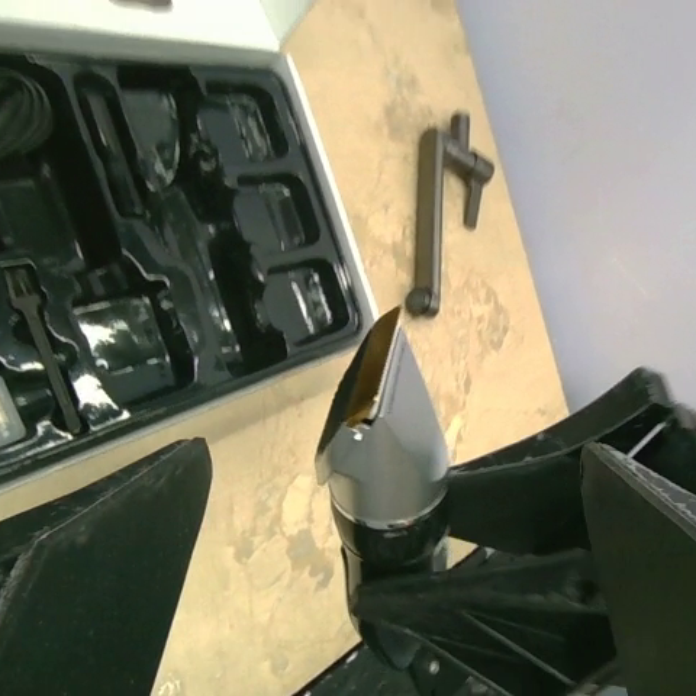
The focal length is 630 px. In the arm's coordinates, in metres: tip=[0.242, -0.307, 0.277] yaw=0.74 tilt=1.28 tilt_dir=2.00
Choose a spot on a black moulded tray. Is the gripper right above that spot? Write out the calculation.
Black moulded tray: pixel (157, 218)
Going straight down, the gripper lands at: (37, 506)
Offset right in the picture ~ 0.018 m
Offset up in the picture ~ 0.156 m
Picture right, in the arm's axes = (cos(yaw), sin(yaw)) = (cos(0.74), sin(0.74)) = (0.738, 0.674)
Picture up, in the arm's axes = (-sin(yaw), cos(yaw)) = (-0.674, 0.738)
Move = offset right * picture right + offset up * picture up = 0.018 * (0.738, 0.674) + 0.156 * (-0.674, 0.738) = (-0.092, 0.127) m
Target = tip + move = (0.242, -0.307) + (-0.092, 0.127) = (0.150, -0.180) m
Length of the move = sqrt((-0.092)**2 + 0.127**2) = 0.157 m
Lined up (within 0.02 m)? 0.157 >= 0.02, so no
